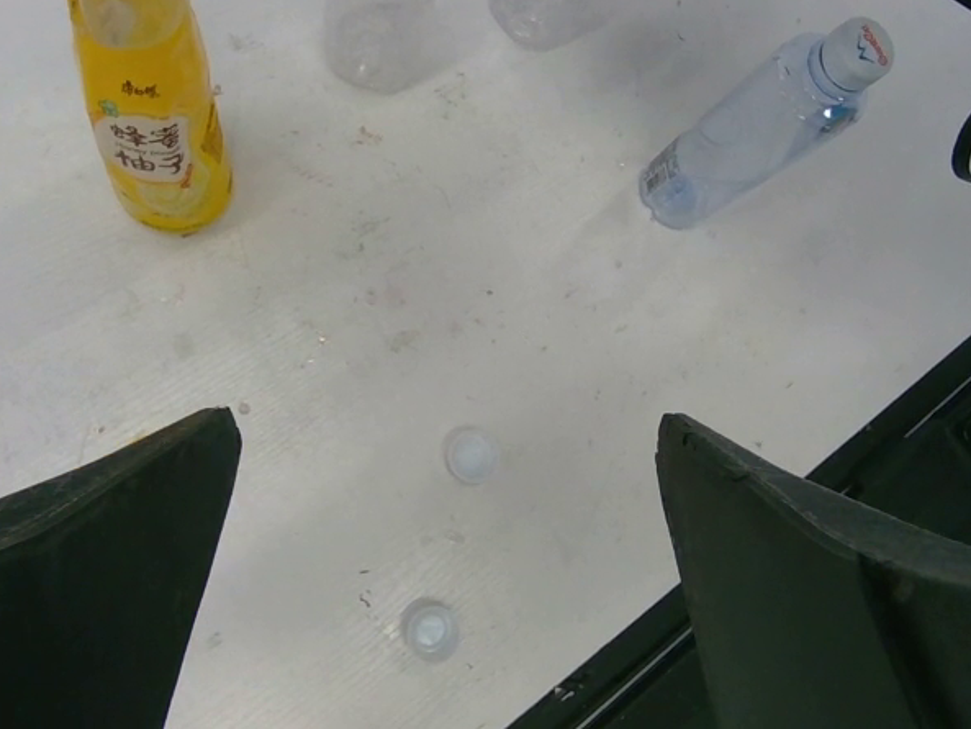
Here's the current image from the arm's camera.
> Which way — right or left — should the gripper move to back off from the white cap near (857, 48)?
Left.
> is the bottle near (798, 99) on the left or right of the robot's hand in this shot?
Right.
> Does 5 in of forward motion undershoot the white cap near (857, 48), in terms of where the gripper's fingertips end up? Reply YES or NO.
YES.
